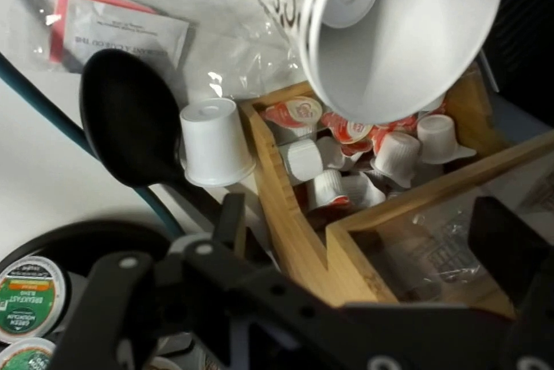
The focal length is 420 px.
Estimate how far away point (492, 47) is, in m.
0.32
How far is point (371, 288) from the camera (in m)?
0.19
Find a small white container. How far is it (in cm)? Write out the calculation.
Position in the image: (217, 152)
Edge pixels: (202, 101), (224, 186)
Size in the image = sqrt((224 - 202)**2 + (186 - 101)**2) = 88 px
Physical size ~ 5.8 cm
Depth = focal length * physical size / size in the image = 420 * 5.8 / 88 = 27.7 cm
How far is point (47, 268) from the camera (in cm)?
25.8
